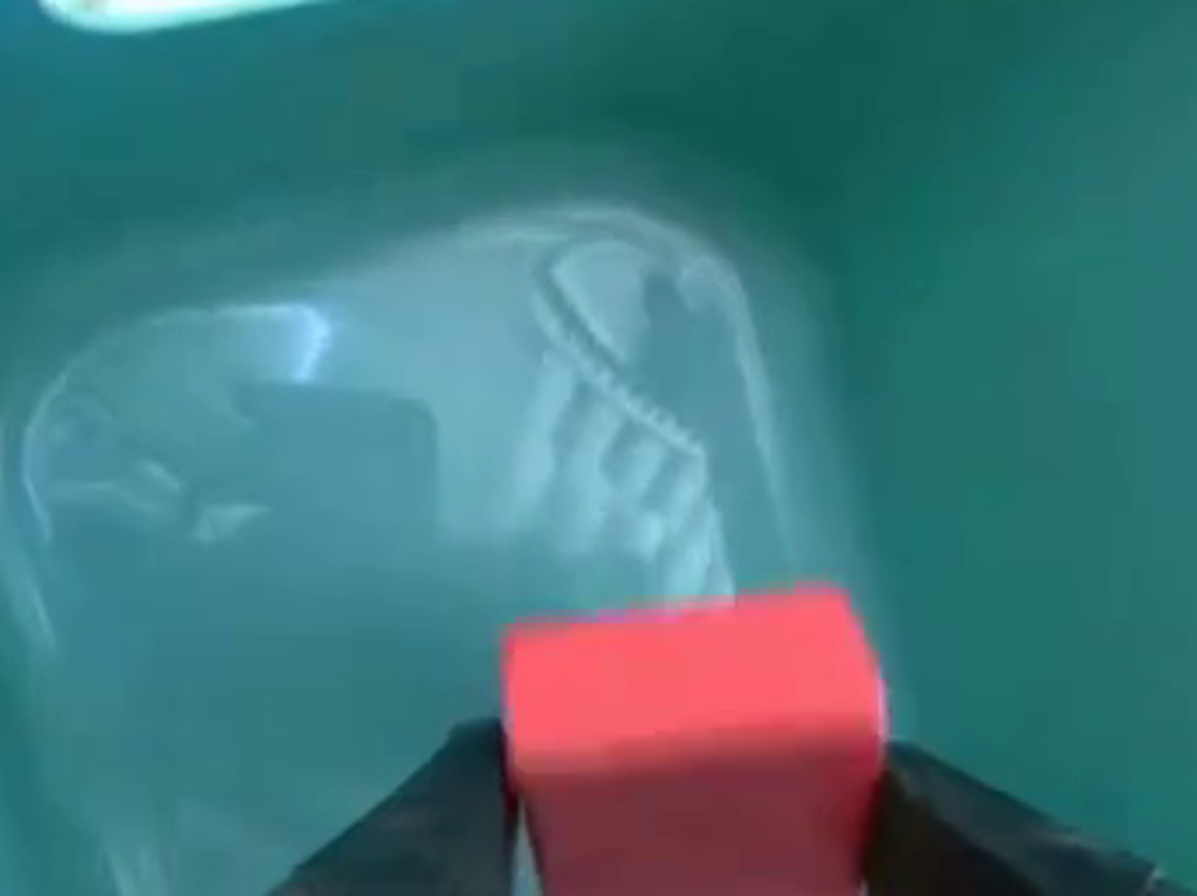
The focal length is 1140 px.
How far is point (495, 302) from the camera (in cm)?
16.2
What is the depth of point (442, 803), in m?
0.09
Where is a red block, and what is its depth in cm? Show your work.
Position in the image: (680, 775)
Opposite edges: (539, 857), (869, 819)
Size in pixels = √((869 - 539)² + (857 - 819)²) = 332 px
True size ≈ 2.9 cm
Distance = focal length · true size / size in pixels = 1140 · 2.9 / 332 = 10.0 cm
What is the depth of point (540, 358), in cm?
16.5
